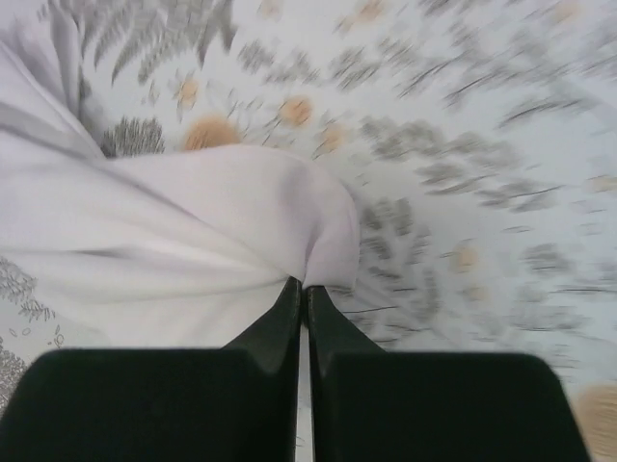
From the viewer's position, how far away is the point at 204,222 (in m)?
0.211

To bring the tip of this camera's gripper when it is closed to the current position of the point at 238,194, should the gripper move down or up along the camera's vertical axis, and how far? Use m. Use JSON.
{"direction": "up", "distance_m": 0.041}

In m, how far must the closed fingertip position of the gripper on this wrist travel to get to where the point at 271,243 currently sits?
0.055

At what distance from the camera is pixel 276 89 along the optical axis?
237 millimetres

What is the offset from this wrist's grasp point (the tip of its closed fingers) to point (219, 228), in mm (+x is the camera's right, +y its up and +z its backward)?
(-47, 23, -58)

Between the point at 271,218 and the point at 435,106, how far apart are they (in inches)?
4.45

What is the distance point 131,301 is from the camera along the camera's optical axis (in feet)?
0.760

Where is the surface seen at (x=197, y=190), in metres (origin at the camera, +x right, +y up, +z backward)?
(-0.063, 0.026, -0.215)

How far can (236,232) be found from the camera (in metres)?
0.204

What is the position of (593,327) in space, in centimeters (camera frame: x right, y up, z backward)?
(14.8, -4.8, -19.5)

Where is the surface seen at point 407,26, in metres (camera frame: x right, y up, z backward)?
(0.057, 0.122, -0.218)

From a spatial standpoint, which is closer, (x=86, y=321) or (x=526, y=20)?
(x=526, y=20)

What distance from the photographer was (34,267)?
0.236m

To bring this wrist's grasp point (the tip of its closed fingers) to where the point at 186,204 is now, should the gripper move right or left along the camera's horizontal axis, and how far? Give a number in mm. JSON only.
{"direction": "left", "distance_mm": 68}

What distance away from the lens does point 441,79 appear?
0.701 feet

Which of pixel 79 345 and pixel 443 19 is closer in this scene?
pixel 443 19

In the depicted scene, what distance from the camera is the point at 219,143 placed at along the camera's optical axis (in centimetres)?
24.5

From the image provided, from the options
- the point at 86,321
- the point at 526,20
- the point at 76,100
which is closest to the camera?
the point at 526,20

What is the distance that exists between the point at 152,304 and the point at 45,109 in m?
0.155

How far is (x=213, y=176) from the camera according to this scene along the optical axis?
0.708 feet

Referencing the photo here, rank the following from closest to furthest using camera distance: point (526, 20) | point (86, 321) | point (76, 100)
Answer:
point (526, 20), point (86, 321), point (76, 100)

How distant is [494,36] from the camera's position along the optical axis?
8.16 inches

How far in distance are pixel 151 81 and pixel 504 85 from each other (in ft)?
0.730

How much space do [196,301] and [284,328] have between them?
14.4 centimetres

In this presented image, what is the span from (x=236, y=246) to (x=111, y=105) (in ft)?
0.501

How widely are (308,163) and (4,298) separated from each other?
0.259 metres

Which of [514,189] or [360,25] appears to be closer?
[514,189]
